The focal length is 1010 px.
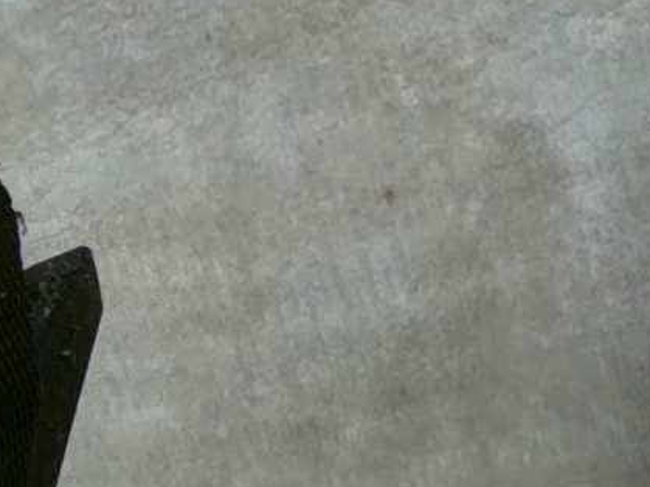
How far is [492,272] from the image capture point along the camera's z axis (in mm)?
357

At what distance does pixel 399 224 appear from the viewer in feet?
1.172

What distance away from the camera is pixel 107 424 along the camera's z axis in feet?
1.261

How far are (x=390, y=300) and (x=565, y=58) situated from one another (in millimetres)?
103

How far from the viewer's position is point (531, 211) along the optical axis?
0.351 metres

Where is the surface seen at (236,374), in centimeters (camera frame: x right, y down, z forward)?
(-3.2, 5.0, 37.5)

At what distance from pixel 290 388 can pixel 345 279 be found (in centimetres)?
4.7

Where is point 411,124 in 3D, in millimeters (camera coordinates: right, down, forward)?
(30, -40, 350)

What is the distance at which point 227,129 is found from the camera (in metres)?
0.357

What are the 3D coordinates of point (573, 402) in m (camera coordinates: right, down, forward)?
(0.091, 0.059, 0.363)

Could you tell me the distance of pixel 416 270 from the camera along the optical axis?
0.360 meters

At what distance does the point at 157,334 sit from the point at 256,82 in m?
0.099

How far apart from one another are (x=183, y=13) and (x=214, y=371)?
0.127 metres

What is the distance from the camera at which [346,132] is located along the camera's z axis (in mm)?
352

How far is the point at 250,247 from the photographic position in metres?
0.364

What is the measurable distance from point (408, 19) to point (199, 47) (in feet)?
0.234

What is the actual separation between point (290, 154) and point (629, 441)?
0.162 meters

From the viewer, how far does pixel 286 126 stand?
0.354 m
